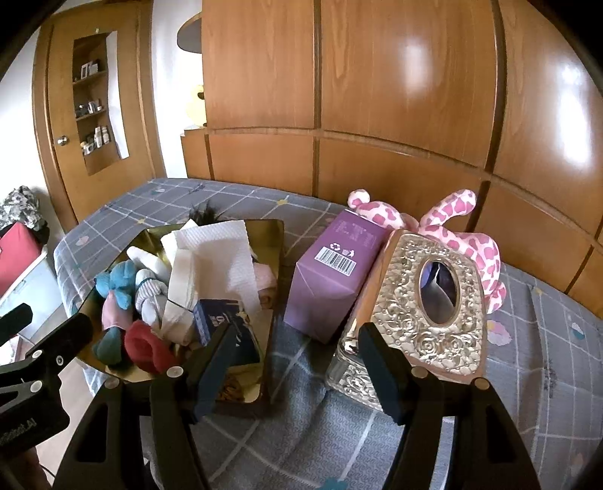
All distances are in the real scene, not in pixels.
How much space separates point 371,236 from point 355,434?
198mm

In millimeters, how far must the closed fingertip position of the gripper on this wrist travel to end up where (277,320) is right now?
138

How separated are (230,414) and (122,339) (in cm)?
16.0

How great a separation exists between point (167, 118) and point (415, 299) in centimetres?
194.8

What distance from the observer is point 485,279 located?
0.208m

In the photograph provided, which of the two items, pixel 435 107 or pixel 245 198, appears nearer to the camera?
pixel 435 107

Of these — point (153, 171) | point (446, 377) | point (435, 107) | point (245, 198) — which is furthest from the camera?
point (153, 171)

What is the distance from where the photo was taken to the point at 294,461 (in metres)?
0.145

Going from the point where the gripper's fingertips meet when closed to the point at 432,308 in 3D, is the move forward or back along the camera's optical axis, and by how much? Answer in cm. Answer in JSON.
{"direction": "forward", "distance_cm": 2.1}

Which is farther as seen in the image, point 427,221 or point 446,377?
point 427,221

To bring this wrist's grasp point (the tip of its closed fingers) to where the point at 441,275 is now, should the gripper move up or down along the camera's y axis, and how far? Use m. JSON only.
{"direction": "up", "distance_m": 0.025}

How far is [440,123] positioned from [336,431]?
0.497 m

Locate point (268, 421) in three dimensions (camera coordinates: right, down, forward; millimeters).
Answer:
(-26, 146, 176)

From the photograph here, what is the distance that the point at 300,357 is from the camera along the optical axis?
0.228 m

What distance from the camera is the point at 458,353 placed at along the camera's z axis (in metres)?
0.120

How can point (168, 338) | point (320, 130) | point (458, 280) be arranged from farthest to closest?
point (320, 130) → point (168, 338) → point (458, 280)

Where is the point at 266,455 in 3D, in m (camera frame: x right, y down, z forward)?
(-0.026, 0.170, 0.149)

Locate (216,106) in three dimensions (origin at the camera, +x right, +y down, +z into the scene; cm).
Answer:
(-23.5, -45.6, 53.5)

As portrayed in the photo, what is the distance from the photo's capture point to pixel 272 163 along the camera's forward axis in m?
0.564

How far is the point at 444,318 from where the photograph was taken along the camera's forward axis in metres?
0.142

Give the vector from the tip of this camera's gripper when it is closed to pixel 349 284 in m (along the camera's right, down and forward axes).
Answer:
(0.042, -0.019, 0.055)

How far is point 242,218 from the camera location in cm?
46.1

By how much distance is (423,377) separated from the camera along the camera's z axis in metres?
0.068

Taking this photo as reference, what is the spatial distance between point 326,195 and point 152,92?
6.041ft

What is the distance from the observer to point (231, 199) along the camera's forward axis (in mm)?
536

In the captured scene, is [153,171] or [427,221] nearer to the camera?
[427,221]

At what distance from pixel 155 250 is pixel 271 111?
0.413 meters
